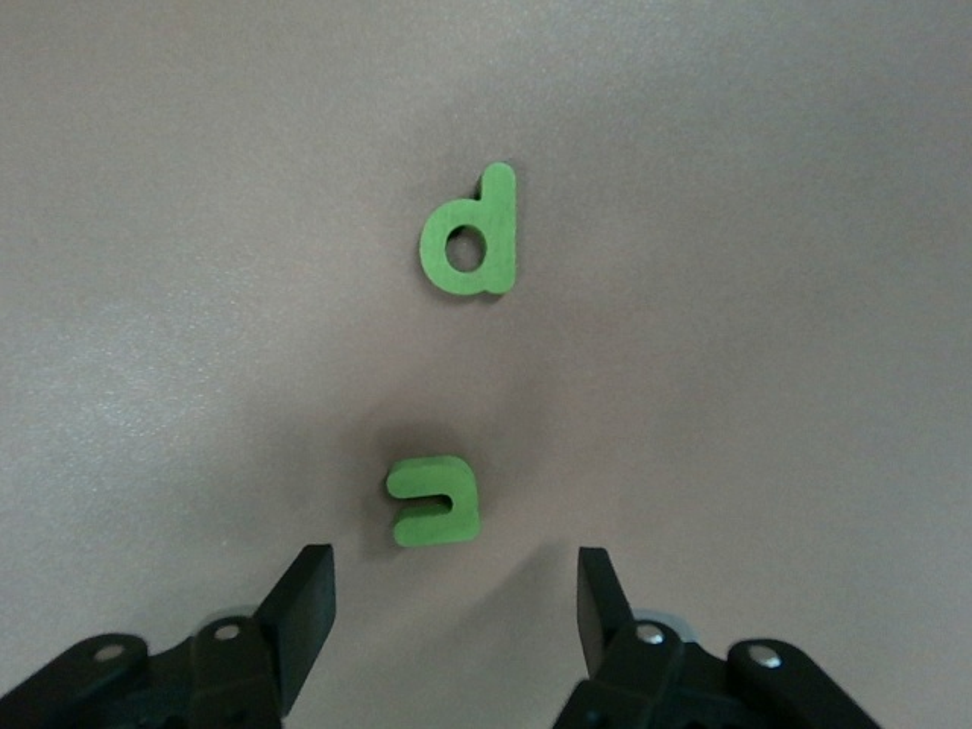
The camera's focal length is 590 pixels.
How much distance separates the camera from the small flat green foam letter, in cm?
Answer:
16.2
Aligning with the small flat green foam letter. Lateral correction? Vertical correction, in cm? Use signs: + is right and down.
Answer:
+0.3, -2.6
